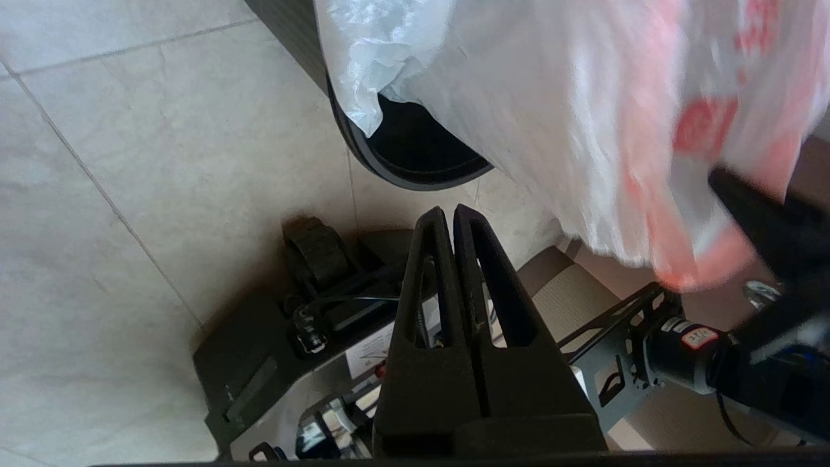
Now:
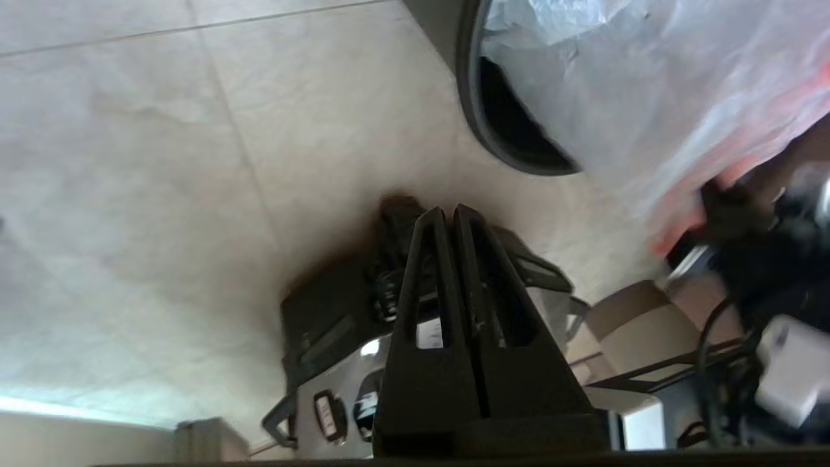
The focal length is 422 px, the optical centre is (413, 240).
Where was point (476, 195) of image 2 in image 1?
[380, 202]
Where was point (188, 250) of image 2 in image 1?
[65, 324]
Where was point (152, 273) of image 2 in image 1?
[21, 360]
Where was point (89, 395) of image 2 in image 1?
out of view
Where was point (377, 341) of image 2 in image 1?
[308, 377]
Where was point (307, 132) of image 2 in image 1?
[184, 172]
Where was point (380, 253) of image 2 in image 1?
[292, 281]
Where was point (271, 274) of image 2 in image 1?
[175, 326]
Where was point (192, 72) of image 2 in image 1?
[21, 127]
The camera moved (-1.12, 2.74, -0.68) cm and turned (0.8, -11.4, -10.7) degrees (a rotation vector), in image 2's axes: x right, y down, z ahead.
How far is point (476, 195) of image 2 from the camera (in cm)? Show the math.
In image 1: (380, 202)
Lens distortion: small
Corrected for the turn = (380, 202) rotated by (-0.8, 11.4, 10.7) degrees = (471, 210)
Disparity in y = 210 - 195 = 15 px
Pixels from centre = 210 - 240 = -30 px
Depth = (focal length * move down - pixels from centre * move ahead) / disparity = (422 * 2.74 - (-30) * (-0.68)) / 15 = (1156.28 - 20.4) / 15 = 1135.88 / 15 = 75.7 cm
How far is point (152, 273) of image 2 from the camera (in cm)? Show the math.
In image 1: (21, 360)
Lens distortion: small
Corrected for the turn = (21, 360) rotated by (-0.8, 11.4, 10.7) degrees = (141, 291)
Disparity in y = 291 - 273 = 18 px
Pixels from centre = 291 - 240 = 51 px
Depth = (focal length * move down - pixels from centre * move ahead) / disparity = (422 * 2.74 - 51 * (-0.68)) / 18 = (1156.28 - (-34.68)) / 18 = 1190.96 / 18 = 66.2 cm
